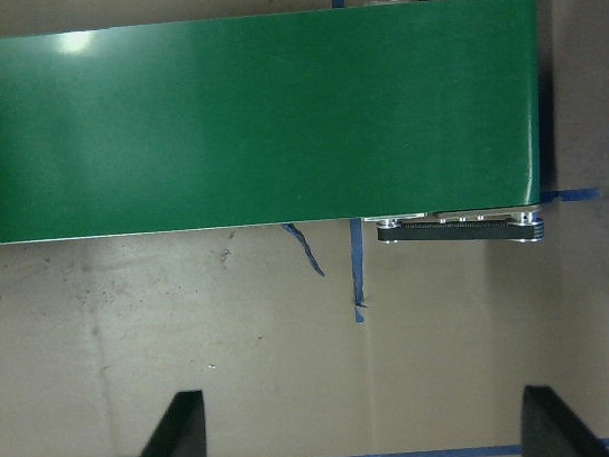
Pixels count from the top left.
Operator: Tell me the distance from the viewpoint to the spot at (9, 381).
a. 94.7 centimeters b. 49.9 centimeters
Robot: b
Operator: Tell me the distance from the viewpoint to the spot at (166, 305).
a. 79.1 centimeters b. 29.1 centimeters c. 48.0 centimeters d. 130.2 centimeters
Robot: c
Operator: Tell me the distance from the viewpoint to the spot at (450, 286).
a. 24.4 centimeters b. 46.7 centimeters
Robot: b
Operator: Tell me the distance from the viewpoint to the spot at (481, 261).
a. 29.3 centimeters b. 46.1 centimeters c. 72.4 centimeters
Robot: b
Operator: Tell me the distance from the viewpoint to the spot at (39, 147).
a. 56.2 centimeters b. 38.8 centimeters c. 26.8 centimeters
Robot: b
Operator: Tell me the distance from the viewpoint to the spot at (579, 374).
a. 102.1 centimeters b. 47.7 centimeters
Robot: b
